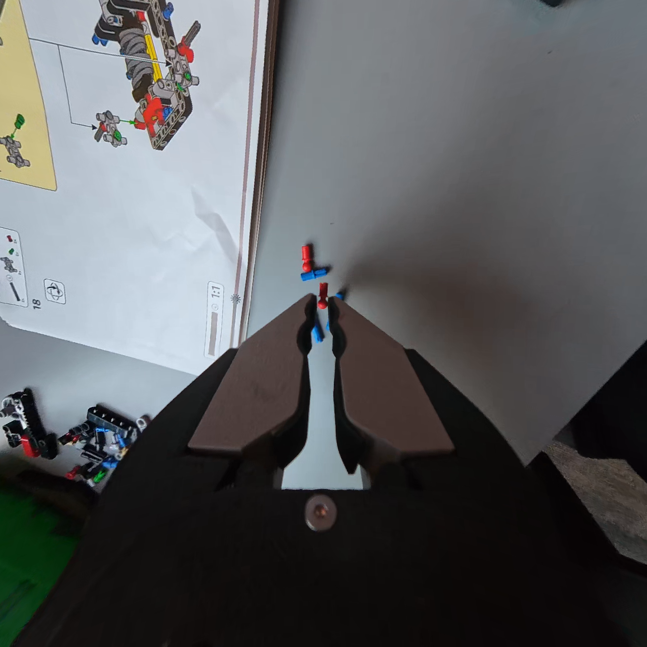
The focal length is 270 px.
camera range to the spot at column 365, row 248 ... 16 cm
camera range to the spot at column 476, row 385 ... 17 cm
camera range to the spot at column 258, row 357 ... 9 cm
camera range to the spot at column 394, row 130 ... 14 cm
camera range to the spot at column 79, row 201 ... 17 cm
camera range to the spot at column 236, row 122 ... 14 cm
